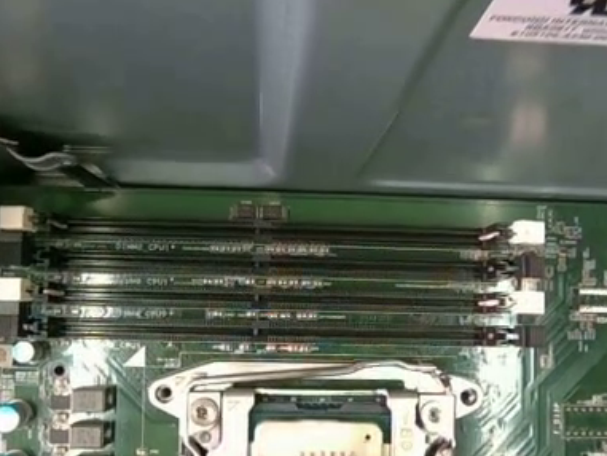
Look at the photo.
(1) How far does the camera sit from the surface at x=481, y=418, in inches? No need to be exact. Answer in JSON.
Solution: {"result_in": 8}
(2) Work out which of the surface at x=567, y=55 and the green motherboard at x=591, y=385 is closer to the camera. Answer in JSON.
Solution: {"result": "surface at x=567, y=55"}
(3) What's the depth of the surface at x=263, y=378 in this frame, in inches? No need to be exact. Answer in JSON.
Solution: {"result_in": 7}
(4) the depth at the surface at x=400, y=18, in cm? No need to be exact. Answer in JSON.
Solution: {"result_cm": 10}
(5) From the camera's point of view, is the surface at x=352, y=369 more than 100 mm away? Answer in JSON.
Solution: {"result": true}
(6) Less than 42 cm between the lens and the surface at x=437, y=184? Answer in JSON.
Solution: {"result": true}
